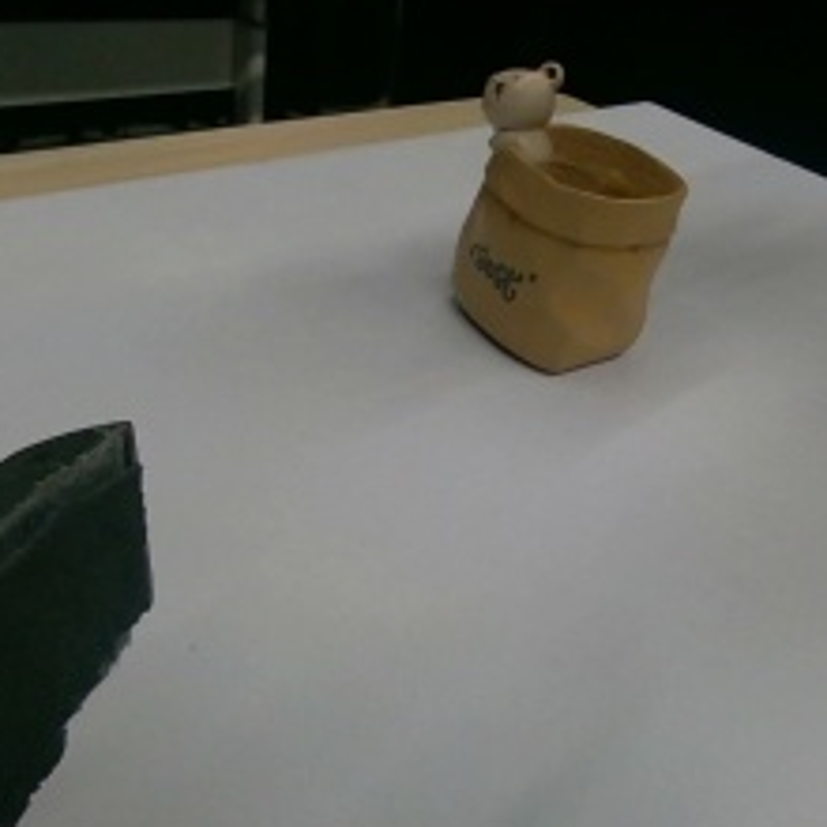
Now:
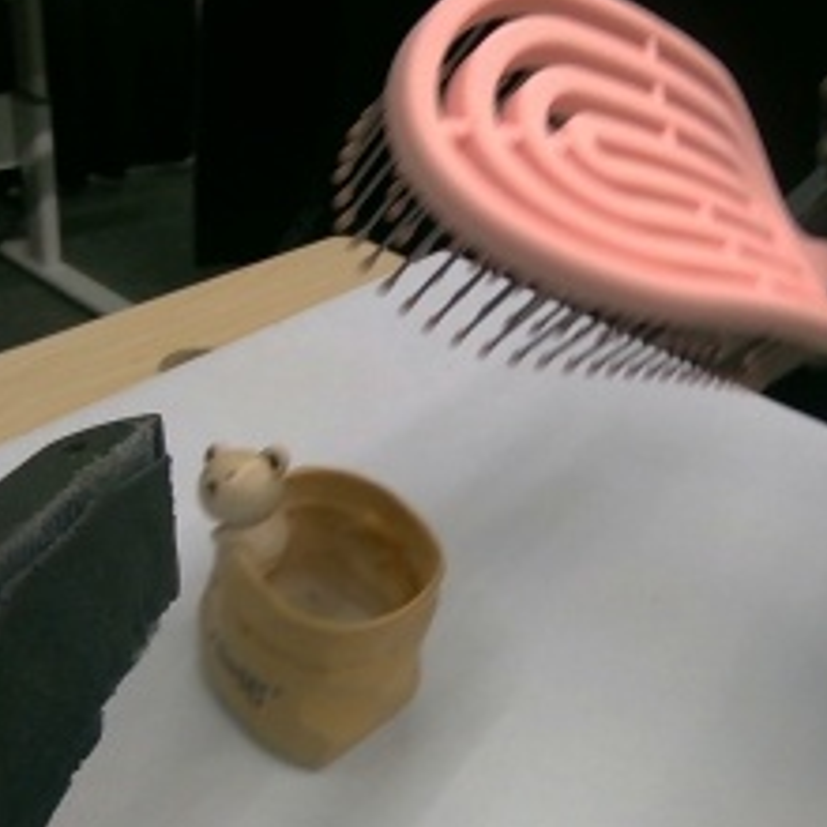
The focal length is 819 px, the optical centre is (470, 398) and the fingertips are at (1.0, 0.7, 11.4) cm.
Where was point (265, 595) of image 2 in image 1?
[534, 172]
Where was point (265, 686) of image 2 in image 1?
[520, 276]
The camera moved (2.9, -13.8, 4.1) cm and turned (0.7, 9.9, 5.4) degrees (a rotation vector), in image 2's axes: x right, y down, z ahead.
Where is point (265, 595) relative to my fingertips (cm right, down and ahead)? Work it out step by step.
In image 1: (534, 172)
Lens distortion: small
Without the rotation = (534, 172) rotated by (-0.7, -9.9, -5.4) degrees = (371, 184)
Shift in y = 184 - 595 = -411 px
Pixels from centre = 184 - 398 = -214 px
Depth = (focal length * move down - pixels from centre * move ahead) / shift = (819 * (-13.8) - (-214) * 4.1) / (-411) = (-11302.2 - (-877.4)) / (-411) = -10424.8 / (-411) = 25.4 cm
Right of the camera = (x - centre x) * depth / focal length = (265 - 470) * 25.4 / 819 = -6.4 cm
Down from the camera = (y - centre y) * depth / focal length = (595 - 398) * 25.4 / 819 = 6.1 cm
Offset = (right, down, depth) - fingertips = (-6.4, 6.1, 25.4) - (1.0, 0.7, 11.4) = (-7.4, 5.4, 14.0) cm
Between the fingers? no
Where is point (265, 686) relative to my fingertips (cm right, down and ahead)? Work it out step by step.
In image 1: (520, 276)
Lens distortion: small
Without the rotation = (520, 276) rotated by (-0.7, -9.9, -5.4) degrees = (367, 288)
Shift in y = 288 - 686 = -398 px
Pixels from centre = 288 - 398 = -110 px
Depth = (focal length * move down - pixels from centre * move ahead) / shift = (819 * (-13.8) - (-110) * 4.1) / (-398) = (-11302.2 - (-451)) / (-398) = -10851.2 / (-398) = 27.3 cm
Right of the camera = (x - centre x) * depth / focal length = (265 - 470) * 27.3 / 819 = -6.8 cm
Down from the camera = (y - centre y) * depth / focal length = (686 - 398) * 27.3 / 819 = 9.6 cm
Offset = (right, down, depth) - fingertips = (-6.8, 9.6, 27.3) - (1.0, 0.7, 11.4) = (-7.8, 8.9, 15.9) cm
Between the fingers? no
